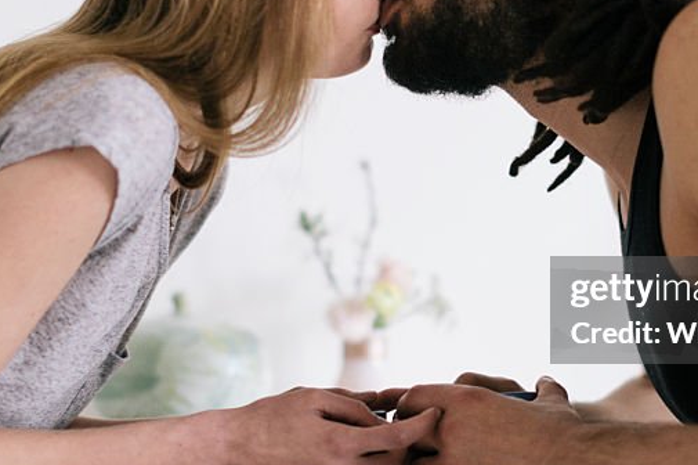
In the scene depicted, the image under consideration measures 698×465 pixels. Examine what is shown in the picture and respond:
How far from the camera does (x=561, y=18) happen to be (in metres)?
1.41

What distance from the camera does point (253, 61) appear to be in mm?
1228

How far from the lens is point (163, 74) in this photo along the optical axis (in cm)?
118

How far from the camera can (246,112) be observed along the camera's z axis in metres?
1.27

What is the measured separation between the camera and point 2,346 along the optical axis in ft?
3.28

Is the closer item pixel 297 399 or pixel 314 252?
pixel 297 399

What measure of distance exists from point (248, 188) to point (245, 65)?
66.0 inches

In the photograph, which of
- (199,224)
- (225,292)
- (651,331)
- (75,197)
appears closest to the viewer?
(75,197)

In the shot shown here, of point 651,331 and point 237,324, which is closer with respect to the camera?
point 651,331

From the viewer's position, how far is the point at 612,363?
3.04 m

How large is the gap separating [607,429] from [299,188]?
6.30 feet

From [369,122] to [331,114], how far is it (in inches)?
3.5

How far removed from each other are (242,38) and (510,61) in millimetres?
381

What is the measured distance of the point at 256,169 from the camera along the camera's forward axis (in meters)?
2.86

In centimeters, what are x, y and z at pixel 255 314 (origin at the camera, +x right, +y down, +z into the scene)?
(-21, 18, 292)

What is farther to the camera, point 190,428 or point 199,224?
point 199,224

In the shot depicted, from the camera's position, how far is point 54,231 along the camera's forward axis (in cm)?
99

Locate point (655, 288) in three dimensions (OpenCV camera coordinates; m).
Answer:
(0.27, 0.05, 1.15)

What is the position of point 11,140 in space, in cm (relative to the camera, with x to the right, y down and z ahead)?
(-26, -7, 102)

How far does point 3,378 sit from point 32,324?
0.13 m

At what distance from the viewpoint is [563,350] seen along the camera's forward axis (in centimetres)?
241

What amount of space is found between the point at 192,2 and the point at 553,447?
0.51 meters

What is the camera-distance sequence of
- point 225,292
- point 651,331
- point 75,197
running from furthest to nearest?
point 225,292, point 651,331, point 75,197
